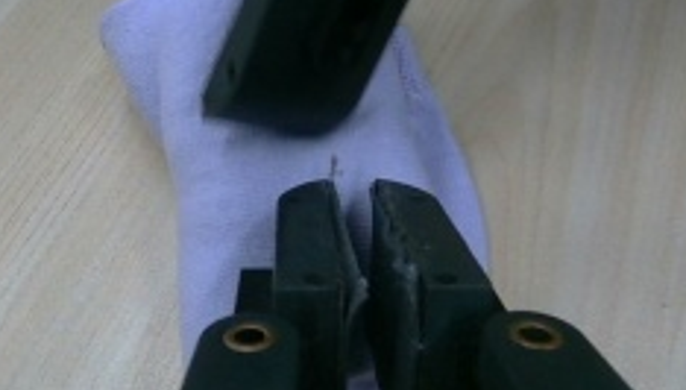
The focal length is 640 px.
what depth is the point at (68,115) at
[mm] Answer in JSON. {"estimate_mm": 150}
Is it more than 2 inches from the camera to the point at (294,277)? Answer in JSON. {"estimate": true}
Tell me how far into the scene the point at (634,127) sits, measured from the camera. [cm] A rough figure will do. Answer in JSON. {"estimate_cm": 15}
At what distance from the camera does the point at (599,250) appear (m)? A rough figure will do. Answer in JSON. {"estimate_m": 0.13}
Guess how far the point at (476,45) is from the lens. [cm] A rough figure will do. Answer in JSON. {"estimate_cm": 16}
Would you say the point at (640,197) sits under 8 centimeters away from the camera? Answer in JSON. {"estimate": false}
